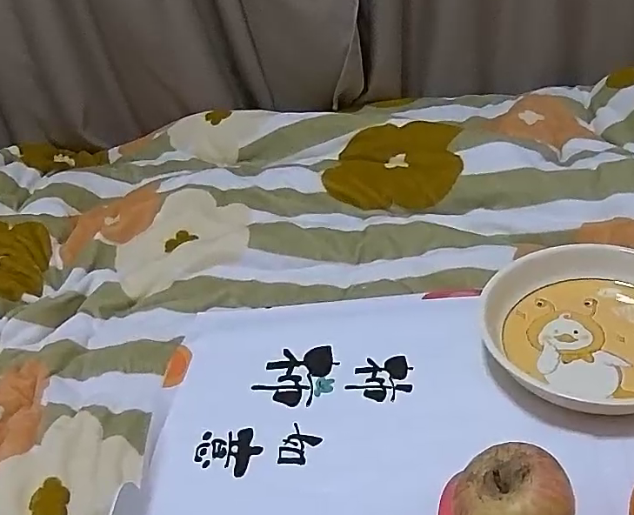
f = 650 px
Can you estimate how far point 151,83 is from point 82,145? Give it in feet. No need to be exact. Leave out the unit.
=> 1
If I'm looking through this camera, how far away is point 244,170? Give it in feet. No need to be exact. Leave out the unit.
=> 4
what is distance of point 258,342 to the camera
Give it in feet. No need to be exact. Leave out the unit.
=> 2
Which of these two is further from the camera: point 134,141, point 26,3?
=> point 134,141
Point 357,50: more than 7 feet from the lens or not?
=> No
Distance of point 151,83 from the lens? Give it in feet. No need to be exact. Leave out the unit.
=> 5
